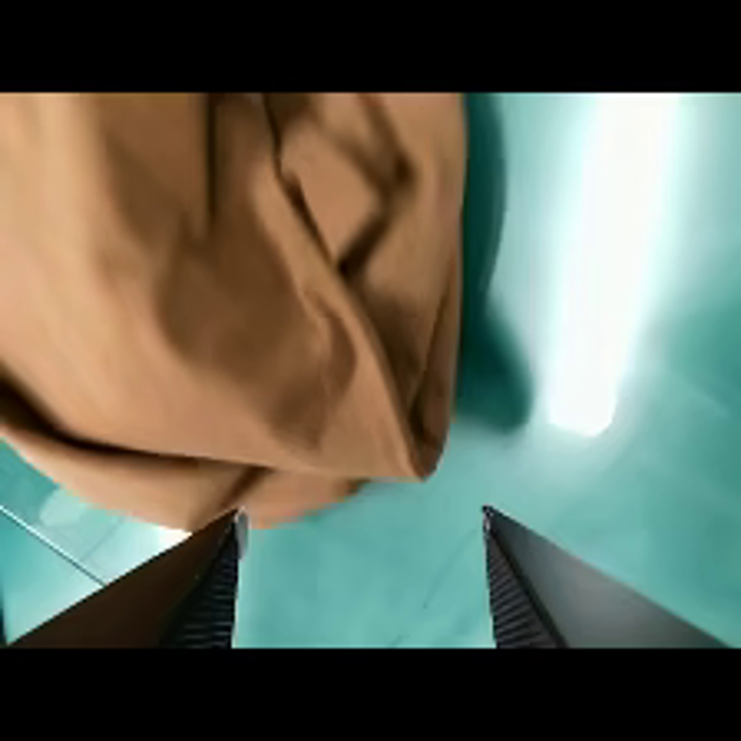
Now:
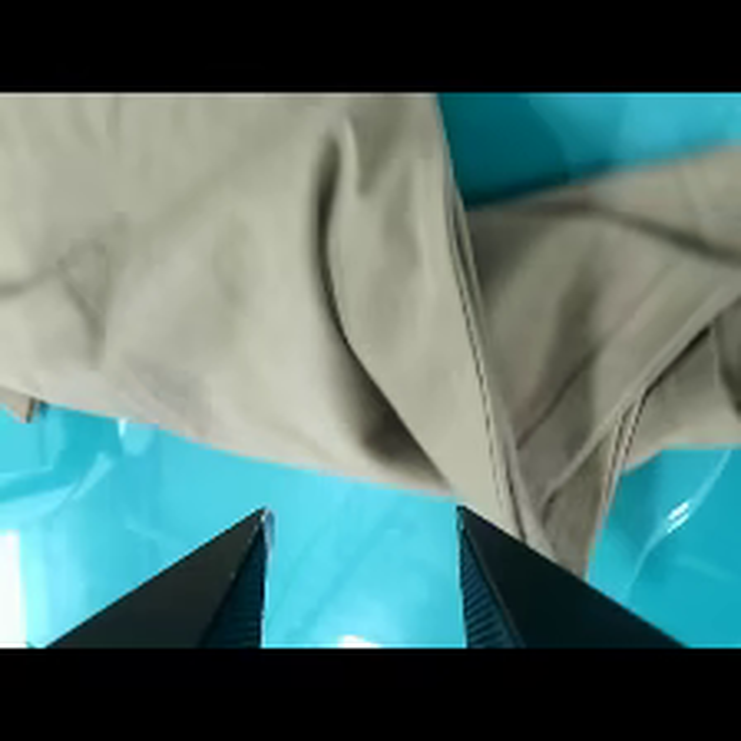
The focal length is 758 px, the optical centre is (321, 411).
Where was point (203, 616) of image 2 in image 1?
on the gripper
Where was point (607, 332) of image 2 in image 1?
out of view
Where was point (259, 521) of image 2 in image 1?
on the gripper
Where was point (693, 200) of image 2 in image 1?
out of view
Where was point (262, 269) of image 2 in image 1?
out of view
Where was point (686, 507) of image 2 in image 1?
out of view
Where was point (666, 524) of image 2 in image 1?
out of view
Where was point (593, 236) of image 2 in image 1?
out of view
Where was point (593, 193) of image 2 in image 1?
out of view
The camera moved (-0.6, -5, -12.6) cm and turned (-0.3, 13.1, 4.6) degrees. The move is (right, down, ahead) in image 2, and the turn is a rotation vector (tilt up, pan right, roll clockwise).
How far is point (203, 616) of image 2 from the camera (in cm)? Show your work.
Match in image 1: it moves with the camera, so can't triangulate
Estimated depth ≈ 11.5 cm
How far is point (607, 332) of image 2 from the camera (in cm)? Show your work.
Match in image 1: out of view, so can't triangulate
Estimated depth ≈ 25.9 cm
